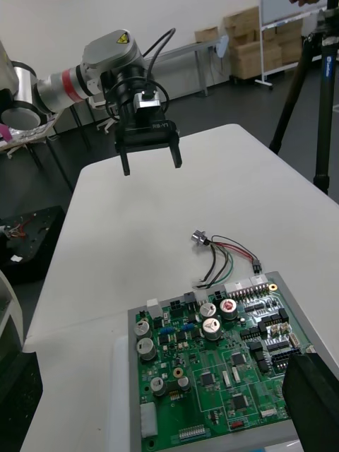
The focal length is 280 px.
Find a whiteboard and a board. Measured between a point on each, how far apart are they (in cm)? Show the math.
Whiteboard: pixel (268, 10), depth ≈ 397.7 cm
Board: pixel (243, 377), depth ≈ 25.3 cm
Difference across the image ≈ 357.4 cm
Depth difference = 397.7 - 25.3 = 372.4 cm
Distance = √(difference across the image² + depth difference²) = √(357.4² + 372.4²) = 516.2 cm
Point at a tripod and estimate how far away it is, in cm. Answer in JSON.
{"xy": [326, 33], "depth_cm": 86.7}
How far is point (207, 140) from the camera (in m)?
1.16
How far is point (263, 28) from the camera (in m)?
4.15
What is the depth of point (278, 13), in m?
4.01
